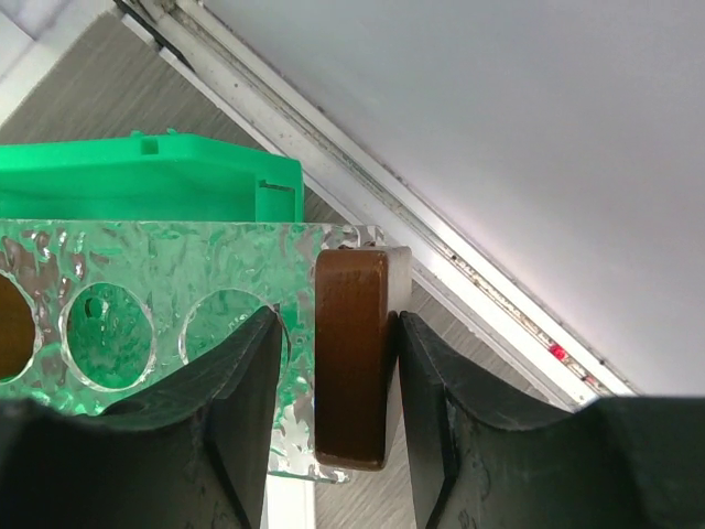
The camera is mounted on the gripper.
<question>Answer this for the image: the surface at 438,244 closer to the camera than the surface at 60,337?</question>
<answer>No.</answer>
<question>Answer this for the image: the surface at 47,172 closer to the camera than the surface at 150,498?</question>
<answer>No.</answer>
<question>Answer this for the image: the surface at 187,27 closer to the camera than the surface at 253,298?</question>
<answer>No.</answer>
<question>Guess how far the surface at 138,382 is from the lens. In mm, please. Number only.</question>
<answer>154</answer>
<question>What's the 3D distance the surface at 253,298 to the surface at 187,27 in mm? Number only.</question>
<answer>240</answer>
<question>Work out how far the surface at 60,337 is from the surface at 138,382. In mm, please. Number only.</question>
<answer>33</answer>
